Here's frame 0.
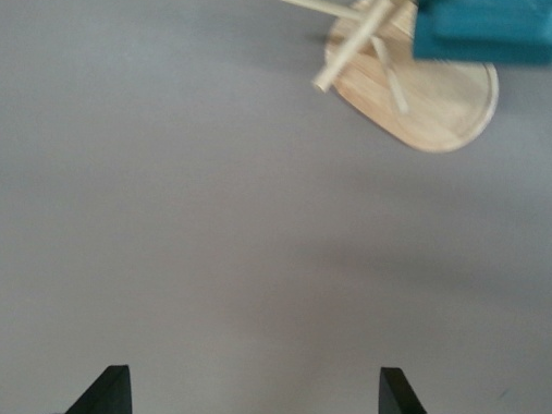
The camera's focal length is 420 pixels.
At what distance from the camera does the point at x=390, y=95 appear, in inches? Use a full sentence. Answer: By my estimate, the point at x=390, y=95 is 20.5 in from the camera.
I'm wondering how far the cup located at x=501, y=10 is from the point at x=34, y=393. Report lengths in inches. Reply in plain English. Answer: Straight-line distance, the point at x=34, y=393 to the cup located at x=501, y=10: 30.5 in.
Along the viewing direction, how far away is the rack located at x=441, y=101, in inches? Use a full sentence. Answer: In camera coordinates, the rack located at x=441, y=101 has a depth of 20.4 in.
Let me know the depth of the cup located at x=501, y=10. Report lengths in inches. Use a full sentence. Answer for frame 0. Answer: The camera is separated from the cup located at x=501, y=10 by 10.5 in.
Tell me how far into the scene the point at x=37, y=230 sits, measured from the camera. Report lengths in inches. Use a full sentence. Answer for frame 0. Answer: Along the camera's viewing axis, the point at x=37, y=230 is 23.3 in out.
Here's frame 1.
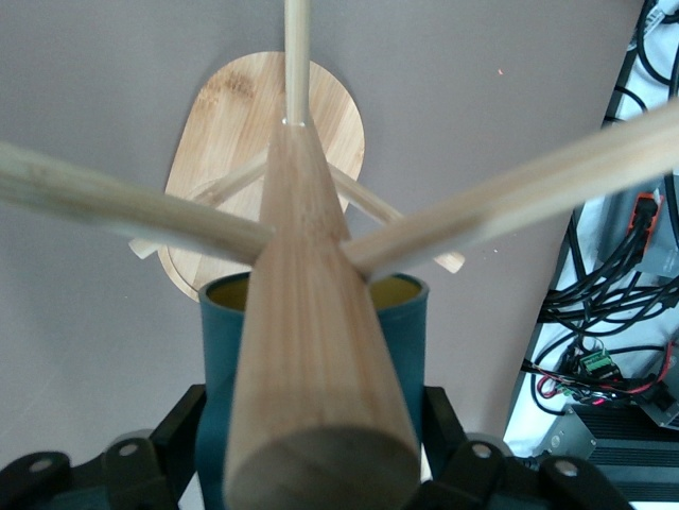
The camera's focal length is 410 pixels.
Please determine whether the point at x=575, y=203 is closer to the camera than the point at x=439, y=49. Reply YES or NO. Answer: YES
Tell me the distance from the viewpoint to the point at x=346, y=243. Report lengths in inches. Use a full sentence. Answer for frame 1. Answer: Looking through the camera, the point at x=346, y=243 is about 4.1 in away.
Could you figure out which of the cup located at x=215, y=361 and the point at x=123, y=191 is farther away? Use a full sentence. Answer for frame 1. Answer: Between the point at x=123, y=191 and the cup located at x=215, y=361, the one that lies farther from the camera is the cup located at x=215, y=361.
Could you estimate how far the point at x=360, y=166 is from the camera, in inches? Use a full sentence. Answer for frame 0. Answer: In camera coordinates, the point at x=360, y=166 has a depth of 21.6 in.
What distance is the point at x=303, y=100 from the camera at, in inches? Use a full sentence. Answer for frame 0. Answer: In camera coordinates, the point at x=303, y=100 has a depth of 21.1 in.
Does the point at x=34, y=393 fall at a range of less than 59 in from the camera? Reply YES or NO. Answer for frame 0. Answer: YES
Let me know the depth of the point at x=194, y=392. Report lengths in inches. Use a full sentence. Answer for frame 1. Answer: The point at x=194, y=392 is at a depth of 5.7 in.
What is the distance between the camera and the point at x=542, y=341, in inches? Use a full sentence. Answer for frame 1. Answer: The z-distance from the camera to the point at x=542, y=341 is 18.3 in.
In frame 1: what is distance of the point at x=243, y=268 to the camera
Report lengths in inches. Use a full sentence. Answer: The point at x=243, y=268 sits 13.7 in from the camera.
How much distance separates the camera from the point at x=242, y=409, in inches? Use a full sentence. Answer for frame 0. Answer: Looking through the camera, the point at x=242, y=409 is about 25.2 in away.
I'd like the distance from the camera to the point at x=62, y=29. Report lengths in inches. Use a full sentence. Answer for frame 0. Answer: The point at x=62, y=29 is at a depth of 21.0 in.
